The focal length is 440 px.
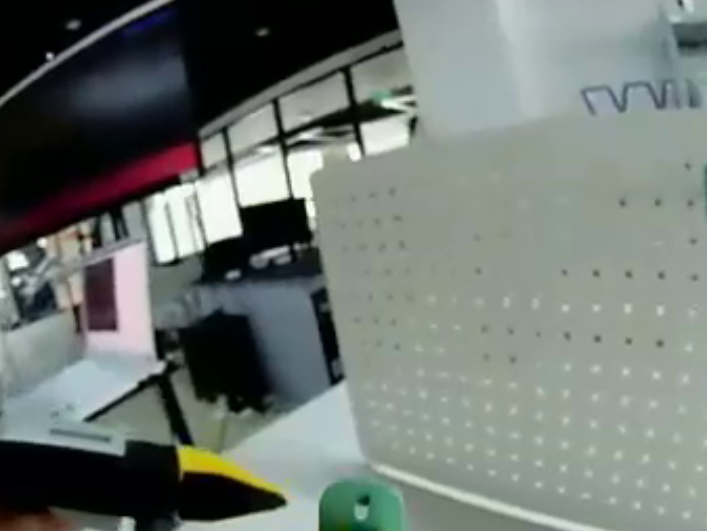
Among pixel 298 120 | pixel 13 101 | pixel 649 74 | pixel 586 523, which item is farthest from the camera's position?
pixel 298 120

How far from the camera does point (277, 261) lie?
314.6cm

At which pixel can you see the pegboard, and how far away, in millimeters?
(668,357), 264 millimeters

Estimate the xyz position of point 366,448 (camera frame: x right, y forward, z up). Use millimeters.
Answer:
(16, 529, -230)

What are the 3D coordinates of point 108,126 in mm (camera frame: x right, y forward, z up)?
(-422, 666, 255)

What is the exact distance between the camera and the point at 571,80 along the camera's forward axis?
7.754 feet

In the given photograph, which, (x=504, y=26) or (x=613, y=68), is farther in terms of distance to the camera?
(x=504, y=26)

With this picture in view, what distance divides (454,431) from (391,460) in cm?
11.9

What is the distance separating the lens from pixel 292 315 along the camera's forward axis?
253.8 cm

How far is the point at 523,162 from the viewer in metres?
0.319

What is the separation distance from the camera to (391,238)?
0.426 meters

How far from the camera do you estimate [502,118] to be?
250.0cm

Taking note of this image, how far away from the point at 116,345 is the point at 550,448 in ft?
2.704

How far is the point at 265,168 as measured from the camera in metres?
4.982

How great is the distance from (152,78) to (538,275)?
655 millimetres

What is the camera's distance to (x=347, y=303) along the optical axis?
0.491 meters

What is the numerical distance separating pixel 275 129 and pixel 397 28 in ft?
6.177

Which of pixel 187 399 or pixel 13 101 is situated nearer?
pixel 13 101
